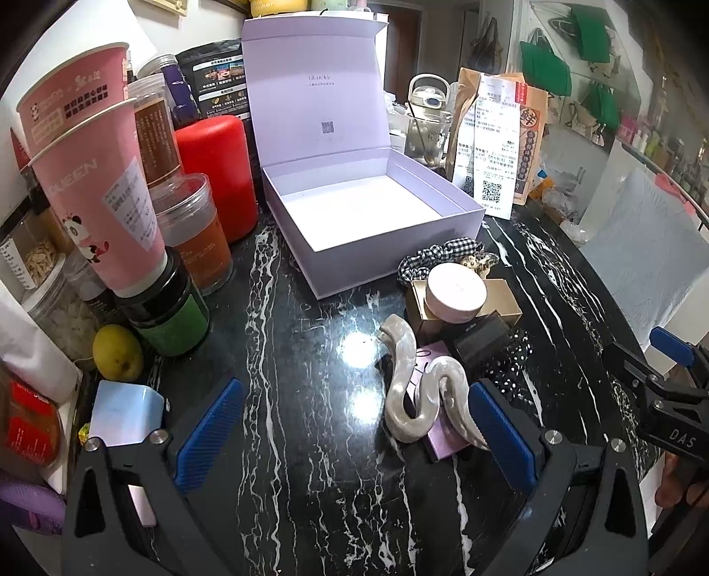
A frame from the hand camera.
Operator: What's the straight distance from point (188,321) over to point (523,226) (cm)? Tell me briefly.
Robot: Close to 48.5cm.
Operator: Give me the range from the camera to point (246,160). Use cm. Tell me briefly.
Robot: Looks like 27.2cm.
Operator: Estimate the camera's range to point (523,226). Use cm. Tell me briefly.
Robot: Somewhere near 38.2cm.
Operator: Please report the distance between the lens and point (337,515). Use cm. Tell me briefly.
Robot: I'd estimate 14.2cm.
